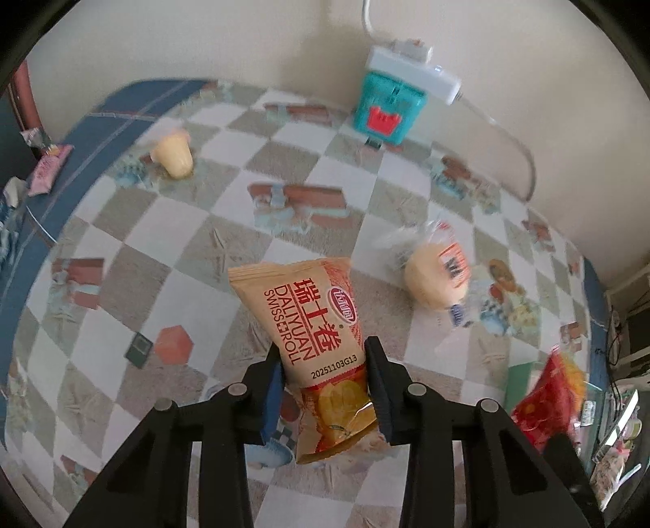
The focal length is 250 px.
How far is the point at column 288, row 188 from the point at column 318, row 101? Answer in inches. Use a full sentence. Measured in 3D, the distance from the point at column 288, row 188 to the point at column 318, row 101 is 8.0 inches.
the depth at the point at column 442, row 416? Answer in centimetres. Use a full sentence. From where the picture was taken, the point at column 442, row 416 is about 6.3 centimetres away.
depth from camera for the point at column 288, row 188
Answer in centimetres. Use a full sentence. The distance from the camera to the point at column 288, row 188 is 22.9 centimetres.
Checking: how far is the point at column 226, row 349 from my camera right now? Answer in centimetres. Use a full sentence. The point at column 226, row 349 is at a depth of 16.2 centimetres.
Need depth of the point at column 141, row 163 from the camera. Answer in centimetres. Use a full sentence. From where the picture was taken, the point at column 141, row 163 is about 21.2 centimetres away.
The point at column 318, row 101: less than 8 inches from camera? Nope
